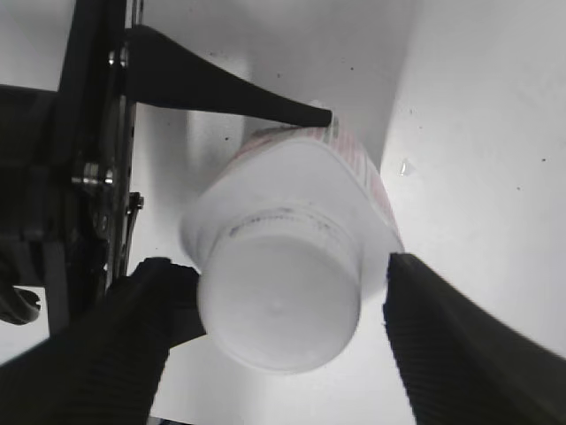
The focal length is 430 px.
The gap between the jaw tips and the cap is about 1.6 centimetres.
